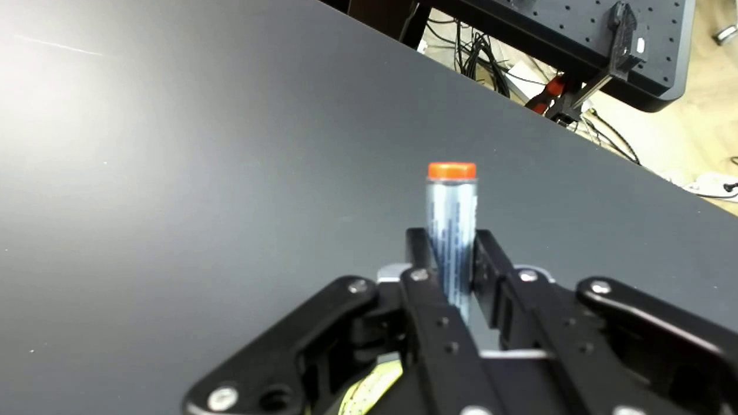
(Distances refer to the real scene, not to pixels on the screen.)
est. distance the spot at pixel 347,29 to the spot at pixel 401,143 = 0.126 meters.
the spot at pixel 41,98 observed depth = 0.324 meters.
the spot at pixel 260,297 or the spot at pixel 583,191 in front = The spot at pixel 260,297.
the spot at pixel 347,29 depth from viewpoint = 0.403 meters.
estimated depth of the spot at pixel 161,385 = 0.271 meters.
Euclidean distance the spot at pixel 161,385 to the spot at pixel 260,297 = 0.079 meters.
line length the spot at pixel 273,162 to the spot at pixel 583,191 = 0.275 meters.
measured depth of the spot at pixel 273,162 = 0.341 meters.
